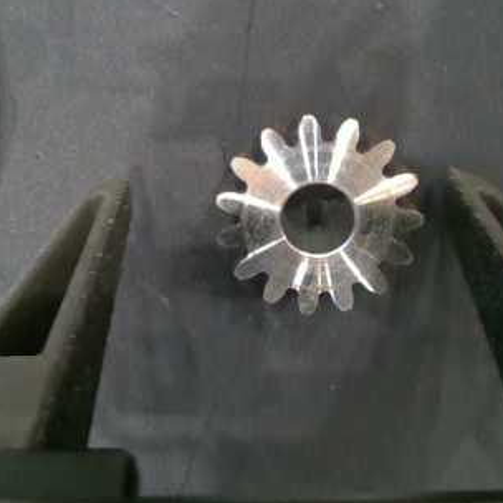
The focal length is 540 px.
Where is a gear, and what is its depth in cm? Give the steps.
Location: (318, 210)
Opposite edges: (311, 116), (326, 292)
Size in the image = √((326 - 311)² + (292 - 116)²) = 177 px
Physical size ≈ 3.9 cm
Depth = focal length × physical size / size in the image = 540 × 3.9 / 177 = 11.9 cm
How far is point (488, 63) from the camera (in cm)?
12.0
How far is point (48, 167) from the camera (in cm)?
13.6
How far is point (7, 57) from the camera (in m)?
0.13
